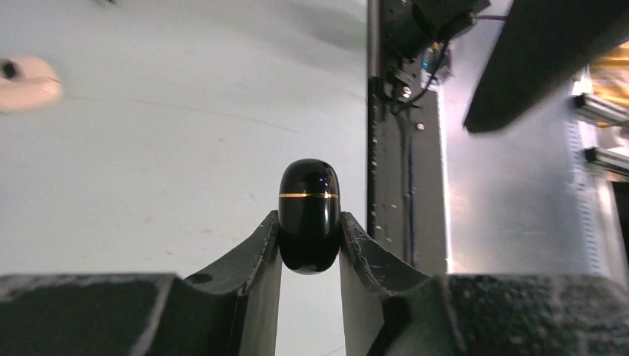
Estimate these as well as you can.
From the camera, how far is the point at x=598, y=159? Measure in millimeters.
623 mm
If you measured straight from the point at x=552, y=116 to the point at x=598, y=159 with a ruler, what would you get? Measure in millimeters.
123 mm
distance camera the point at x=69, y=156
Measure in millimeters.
285 mm
